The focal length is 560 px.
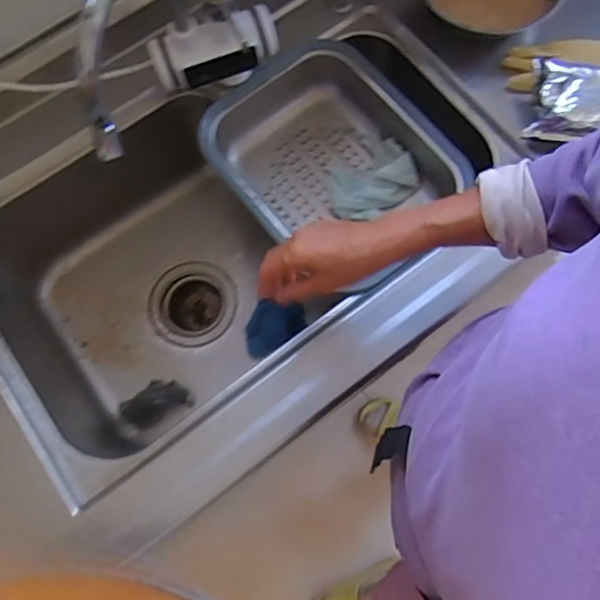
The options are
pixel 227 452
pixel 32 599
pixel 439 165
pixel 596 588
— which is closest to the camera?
pixel 596 588

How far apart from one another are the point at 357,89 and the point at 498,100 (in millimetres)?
197

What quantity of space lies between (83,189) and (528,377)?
79.9cm

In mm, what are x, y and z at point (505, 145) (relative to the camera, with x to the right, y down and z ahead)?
(282, -212, 762)

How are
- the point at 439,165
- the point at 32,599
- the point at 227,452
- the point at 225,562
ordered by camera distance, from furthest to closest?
the point at 225,562
the point at 439,165
the point at 227,452
the point at 32,599

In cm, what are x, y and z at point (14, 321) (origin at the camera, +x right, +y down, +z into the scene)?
(-38.7, 2.9, 75.7)

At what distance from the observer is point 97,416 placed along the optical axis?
0.812m

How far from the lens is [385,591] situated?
889mm

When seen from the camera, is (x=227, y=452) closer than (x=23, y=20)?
Yes

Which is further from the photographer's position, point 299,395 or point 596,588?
point 299,395

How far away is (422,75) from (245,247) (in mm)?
370

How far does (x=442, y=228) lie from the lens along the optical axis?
1.607 ft

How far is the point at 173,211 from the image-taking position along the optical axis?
912 millimetres

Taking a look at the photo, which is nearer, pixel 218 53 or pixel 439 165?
pixel 218 53

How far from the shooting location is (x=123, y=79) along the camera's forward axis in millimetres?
737

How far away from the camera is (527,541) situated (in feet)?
0.845

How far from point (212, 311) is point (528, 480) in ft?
2.460

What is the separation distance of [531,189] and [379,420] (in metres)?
0.979

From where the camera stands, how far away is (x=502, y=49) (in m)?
0.758

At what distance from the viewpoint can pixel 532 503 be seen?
25.7 cm

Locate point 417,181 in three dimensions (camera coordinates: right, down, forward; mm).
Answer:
(170, -173, 806)

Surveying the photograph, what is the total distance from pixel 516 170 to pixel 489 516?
0.302 m

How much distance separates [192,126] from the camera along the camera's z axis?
82.7 cm
